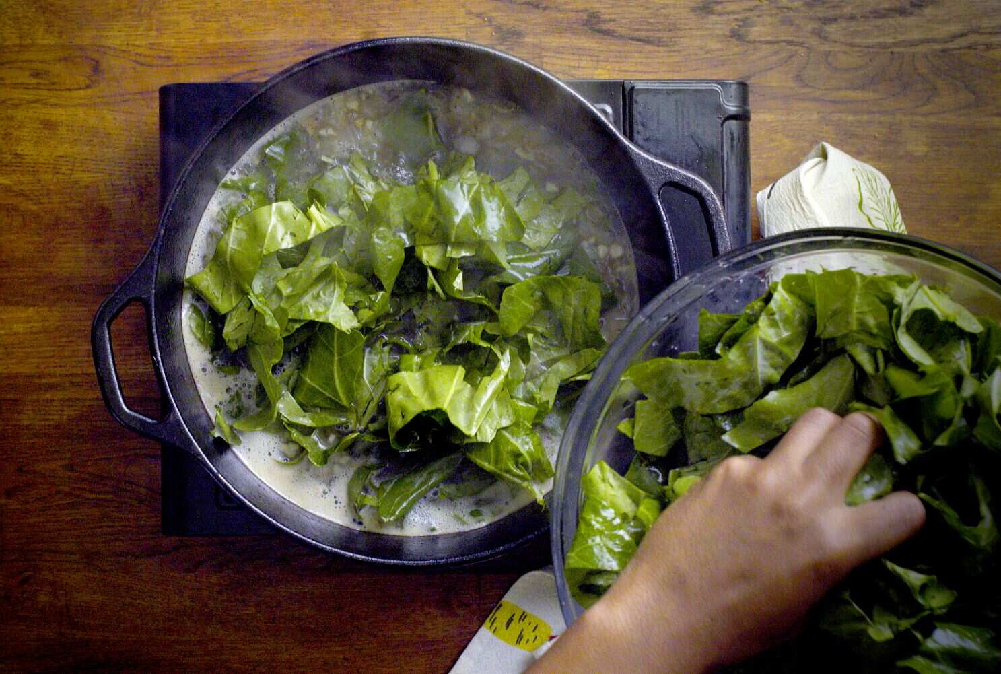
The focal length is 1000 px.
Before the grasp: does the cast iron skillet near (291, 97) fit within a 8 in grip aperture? No.
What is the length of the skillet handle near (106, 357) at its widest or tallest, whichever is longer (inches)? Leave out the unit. 3.5
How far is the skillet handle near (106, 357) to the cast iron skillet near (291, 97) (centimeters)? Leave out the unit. 18.6
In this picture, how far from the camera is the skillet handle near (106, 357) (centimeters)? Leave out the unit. 56.6
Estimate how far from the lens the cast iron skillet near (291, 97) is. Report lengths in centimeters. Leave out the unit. 59.5
